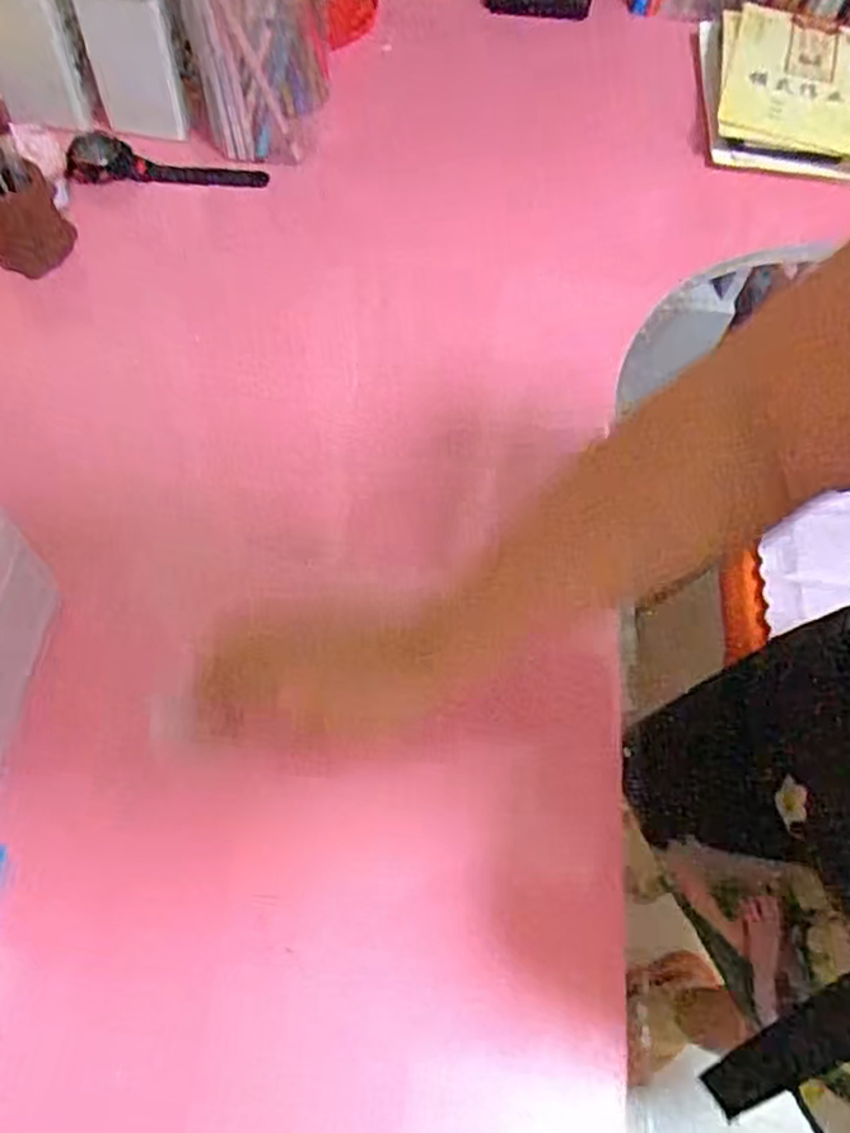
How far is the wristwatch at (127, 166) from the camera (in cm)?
67.7
